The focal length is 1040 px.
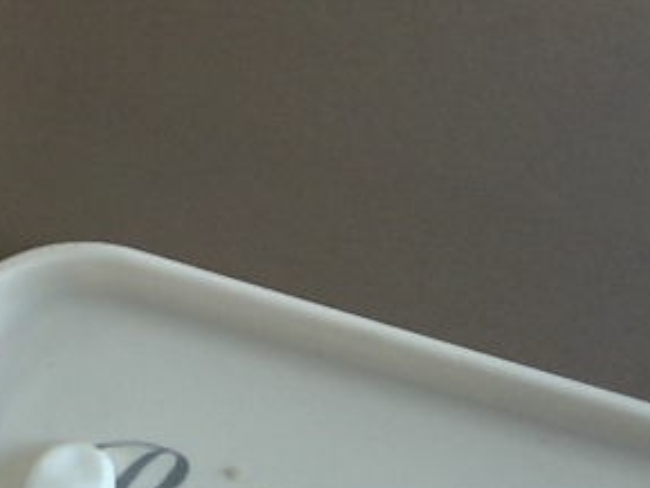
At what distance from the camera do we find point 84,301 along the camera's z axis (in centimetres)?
19.9

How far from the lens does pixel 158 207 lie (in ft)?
0.677

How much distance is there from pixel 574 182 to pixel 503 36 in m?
0.032

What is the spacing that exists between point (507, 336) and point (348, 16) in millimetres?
71

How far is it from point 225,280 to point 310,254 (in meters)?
0.021

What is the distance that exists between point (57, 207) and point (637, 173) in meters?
0.115

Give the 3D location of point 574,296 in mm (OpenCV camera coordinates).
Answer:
(48, 10, 210)

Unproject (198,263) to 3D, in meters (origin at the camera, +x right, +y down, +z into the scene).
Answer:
(-0.025, 0.004, 0.206)

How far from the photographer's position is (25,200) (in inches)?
8.07

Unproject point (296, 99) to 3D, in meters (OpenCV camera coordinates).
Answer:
(-0.006, -0.029, 0.209)

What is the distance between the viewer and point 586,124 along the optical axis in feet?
0.695

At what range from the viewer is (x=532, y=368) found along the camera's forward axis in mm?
209

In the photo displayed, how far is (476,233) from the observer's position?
0.210m

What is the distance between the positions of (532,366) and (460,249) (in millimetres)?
27

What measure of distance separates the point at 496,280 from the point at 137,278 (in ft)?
0.231

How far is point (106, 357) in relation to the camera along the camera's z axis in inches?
7.93

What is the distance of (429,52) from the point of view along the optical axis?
211mm

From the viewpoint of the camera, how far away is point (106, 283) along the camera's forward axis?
196mm
